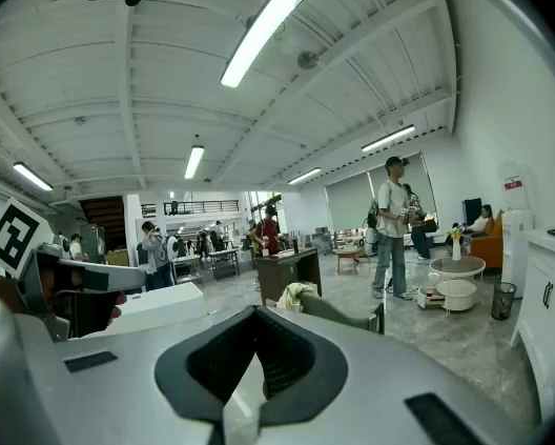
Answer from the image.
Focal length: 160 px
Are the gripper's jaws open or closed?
The gripper's jaws look open, with a gap between them.
Would you say the clothing at <291, 296> or the point at <243, 178> is farther from the camera? Reply in plain English.
Checking the clothing at <291, 296> against the point at <243, 178>, the farther from the camera turns out to be the point at <243, 178>.
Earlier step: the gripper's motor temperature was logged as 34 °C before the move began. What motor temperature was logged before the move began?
The logged motor temperature was 34 °C.
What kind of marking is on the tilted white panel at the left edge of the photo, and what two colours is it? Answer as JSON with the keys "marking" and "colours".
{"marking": "square fiducial-style pattern", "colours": ["black", "white"]}
What's the distance to the point at <391, 291> from the camera position? (Unit: m) Reply in plain English.
Measured from the camera, the point at <391, 291> is 1.85 metres away.
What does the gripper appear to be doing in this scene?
It seems to be held up in a large, busy indoor room without clearly working on any object yet.
